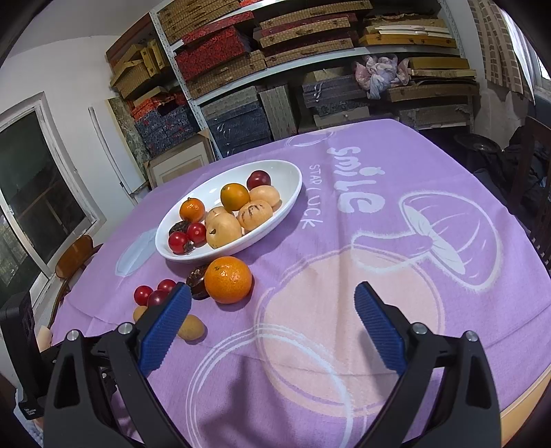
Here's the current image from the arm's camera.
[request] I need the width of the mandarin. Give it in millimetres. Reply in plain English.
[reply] Just about 47 millimeters.
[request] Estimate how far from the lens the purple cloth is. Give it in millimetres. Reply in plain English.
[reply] That's 200 millimeters.
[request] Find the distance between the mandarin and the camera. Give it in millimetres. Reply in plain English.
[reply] Maybe 186 millimeters.
